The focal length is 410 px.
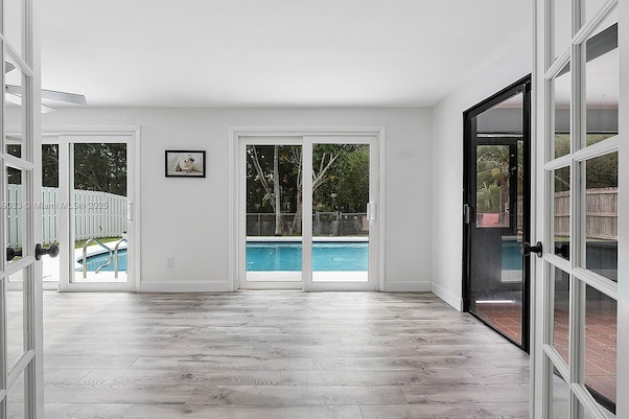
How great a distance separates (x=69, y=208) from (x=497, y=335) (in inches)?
196

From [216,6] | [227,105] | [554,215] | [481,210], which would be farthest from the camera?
[227,105]

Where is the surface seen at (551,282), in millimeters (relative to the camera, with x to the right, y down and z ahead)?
(761, 235, 1325)

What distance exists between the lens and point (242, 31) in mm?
2860

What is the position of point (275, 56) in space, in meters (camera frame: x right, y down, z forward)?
(-0.32, -1.26, 3.34)

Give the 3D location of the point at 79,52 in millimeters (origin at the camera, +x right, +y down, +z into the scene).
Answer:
(-1884, -1258, 3229)

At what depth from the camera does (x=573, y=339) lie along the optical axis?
1.15m

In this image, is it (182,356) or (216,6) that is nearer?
(216,6)

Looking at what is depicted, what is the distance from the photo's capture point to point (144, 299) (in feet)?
15.5

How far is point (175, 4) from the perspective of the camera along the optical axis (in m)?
2.48

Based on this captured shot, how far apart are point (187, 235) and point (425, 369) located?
11.2 feet

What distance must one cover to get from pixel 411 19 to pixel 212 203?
3313 millimetres

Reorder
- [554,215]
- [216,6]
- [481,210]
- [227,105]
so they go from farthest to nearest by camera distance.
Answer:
1. [227,105]
2. [481,210]
3. [216,6]
4. [554,215]

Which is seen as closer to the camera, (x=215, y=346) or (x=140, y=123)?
(x=215, y=346)

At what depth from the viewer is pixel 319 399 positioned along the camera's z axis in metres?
2.33

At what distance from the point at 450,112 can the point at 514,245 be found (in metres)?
1.75

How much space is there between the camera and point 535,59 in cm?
145

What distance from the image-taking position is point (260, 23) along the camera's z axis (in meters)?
2.73

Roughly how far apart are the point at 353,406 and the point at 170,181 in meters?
3.76

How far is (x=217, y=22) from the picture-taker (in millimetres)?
2715

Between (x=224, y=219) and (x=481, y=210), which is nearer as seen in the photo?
(x=481, y=210)

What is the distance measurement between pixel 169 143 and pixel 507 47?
385cm

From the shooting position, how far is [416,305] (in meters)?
4.46
